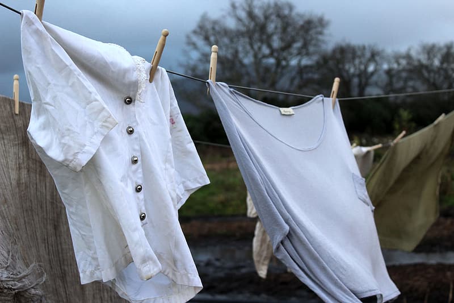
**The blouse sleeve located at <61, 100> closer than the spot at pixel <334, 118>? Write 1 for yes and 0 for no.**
1

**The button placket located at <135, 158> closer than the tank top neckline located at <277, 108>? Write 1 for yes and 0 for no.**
1

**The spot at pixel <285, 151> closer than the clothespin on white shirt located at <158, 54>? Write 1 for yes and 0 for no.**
0

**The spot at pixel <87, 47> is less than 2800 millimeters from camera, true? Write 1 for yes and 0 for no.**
1

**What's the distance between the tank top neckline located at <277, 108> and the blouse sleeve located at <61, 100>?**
23.2 inches

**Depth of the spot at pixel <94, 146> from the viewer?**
48.2 inches

